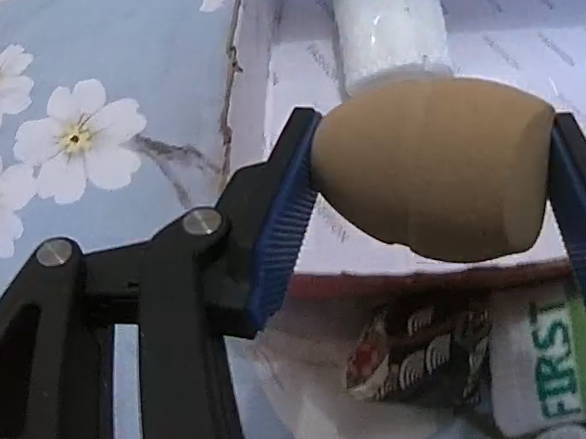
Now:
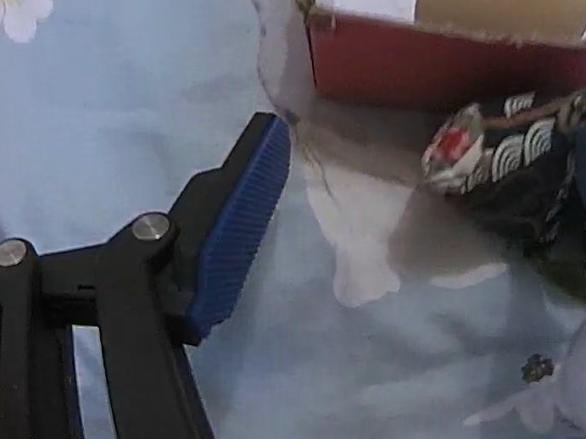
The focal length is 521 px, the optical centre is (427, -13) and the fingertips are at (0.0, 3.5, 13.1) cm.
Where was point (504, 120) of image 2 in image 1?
[407, 338]
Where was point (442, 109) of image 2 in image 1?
[367, 301]
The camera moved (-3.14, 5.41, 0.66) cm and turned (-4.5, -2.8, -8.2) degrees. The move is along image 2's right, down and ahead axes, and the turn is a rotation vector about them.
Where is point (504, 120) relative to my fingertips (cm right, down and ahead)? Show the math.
Same point in image 1: (407, 338)
Lens distortion: too large to triangulate
Depth by eye ≈ 12.1 cm
Right of the camera = (x - centre x) * depth / focal length = (504 - 427) * 12.1 / 521 = 1.8 cm
Down from the camera = (y - centre y) * depth / focal length = (120 - (-13)) * 12.1 / 521 = 3.1 cm
From the fingertips = (right, down, depth) - fingertips = (1.8, 3.1, 12.1) - (0.0, 3.5, 13.1) = (1.8, -0.4, -1.0) cm
Between the fingers? yes
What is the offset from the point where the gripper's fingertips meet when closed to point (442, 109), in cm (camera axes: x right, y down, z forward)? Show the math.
Same point in image 1: (367, 301)
Lens distortion: too large to triangulate
Depth by eye ≈ 15.4 cm
Right of the camera = (x - centre x) * depth / focal length = (442 - 427) * 15.4 / 521 = 0.4 cm
Down from the camera = (y - centre y) * depth / focal length = (109 - (-13)) * 15.4 / 521 = 3.6 cm
From the fingertips = (right, down, depth) - fingertips = (0.4, 3.6, 15.4) - (0.0, 3.5, 13.1) = (0.4, 0.1, 2.3) cm
Between the fingers? no
